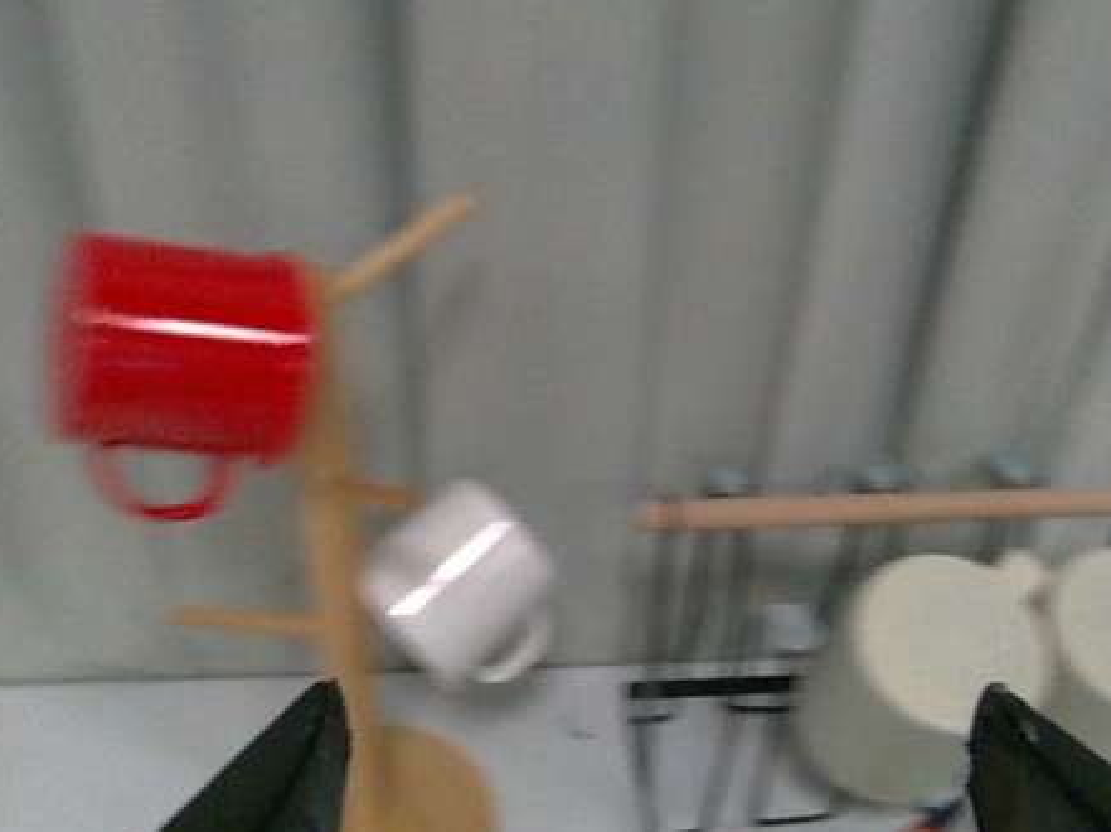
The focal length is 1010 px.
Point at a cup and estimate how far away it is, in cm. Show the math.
Position in the image: (454, 583)
Edge pixels: (406, 653), (529, 530)
Span in pixels = √((529 − 406)² + (653 − 530)²) = 174 px
Actual span ≈ 7.1 cm
Depth = focal length × actual span ÷ span in pixels = 1010 × 7.1 ÷ 174 = 41.2 cm
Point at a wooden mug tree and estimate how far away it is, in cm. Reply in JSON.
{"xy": [421, 818], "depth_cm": 48.6}
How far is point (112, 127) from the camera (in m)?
0.368
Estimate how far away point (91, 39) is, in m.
0.350
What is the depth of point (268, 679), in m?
0.578
